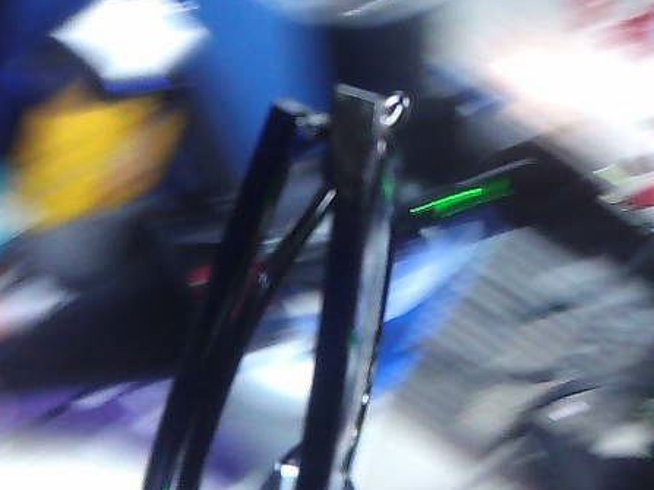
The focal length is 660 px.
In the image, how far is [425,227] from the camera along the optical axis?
0.28 meters

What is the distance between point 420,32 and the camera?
26.4 centimetres

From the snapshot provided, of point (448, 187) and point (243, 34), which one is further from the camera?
point (243, 34)

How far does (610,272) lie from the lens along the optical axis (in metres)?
0.32

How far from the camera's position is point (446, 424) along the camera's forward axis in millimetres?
1873

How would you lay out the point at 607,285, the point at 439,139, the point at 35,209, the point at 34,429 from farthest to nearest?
the point at 35,209, the point at 34,429, the point at 607,285, the point at 439,139

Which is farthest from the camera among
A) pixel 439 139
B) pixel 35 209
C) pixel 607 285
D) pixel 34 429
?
pixel 35 209

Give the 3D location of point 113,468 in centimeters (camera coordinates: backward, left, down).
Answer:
(-61.7, 18.9, 19.9)

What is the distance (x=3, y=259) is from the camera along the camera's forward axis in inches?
28.76

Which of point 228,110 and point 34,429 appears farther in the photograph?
point 228,110

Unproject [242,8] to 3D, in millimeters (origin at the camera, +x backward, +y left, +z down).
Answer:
(-871, 111, -311)

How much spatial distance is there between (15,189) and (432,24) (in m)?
0.71

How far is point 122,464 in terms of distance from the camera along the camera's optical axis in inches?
24.68

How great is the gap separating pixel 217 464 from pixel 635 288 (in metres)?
0.48

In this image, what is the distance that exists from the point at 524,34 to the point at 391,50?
184.3 cm

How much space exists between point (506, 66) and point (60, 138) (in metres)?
1.48

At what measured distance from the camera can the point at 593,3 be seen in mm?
1863

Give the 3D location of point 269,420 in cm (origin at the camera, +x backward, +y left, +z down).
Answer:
(-71.1, 5.9, 18.4)

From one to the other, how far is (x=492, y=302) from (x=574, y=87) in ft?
2.31

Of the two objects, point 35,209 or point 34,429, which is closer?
point 34,429

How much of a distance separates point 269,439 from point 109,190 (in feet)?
1.22

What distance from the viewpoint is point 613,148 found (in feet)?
6.27

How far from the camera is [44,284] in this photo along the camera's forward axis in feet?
2.32
